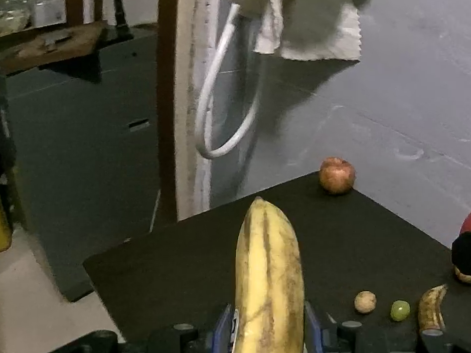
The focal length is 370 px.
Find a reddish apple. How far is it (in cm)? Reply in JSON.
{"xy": [336, 174], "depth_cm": 63.6}
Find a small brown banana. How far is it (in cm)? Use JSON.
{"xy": [432, 307], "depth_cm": 42.4}
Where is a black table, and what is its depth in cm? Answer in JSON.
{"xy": [364, 233], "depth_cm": 58.2}
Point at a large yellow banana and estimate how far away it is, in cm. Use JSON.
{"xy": [269, 304], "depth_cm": 14.1}
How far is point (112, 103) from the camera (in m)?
1.021
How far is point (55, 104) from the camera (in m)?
0.877
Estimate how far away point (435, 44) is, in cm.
47.4
